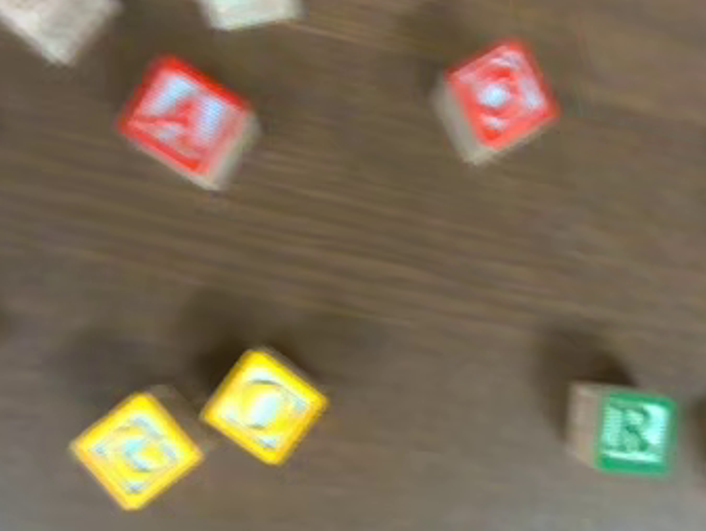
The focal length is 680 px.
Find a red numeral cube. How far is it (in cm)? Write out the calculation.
Pixel: (189, 122)
Opposite edges: (165, 164), (215, 85)
Apparent size = √((215 - 165)² + (164 - 85)²) = 93 px
True size ≈ 3.2 cm
Depth = focal length × true size / apparent size = 680 × 3.2 / 93 = 23.4 cm
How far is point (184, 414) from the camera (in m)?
0.249
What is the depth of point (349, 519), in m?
0.278
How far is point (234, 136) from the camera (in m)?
0.238
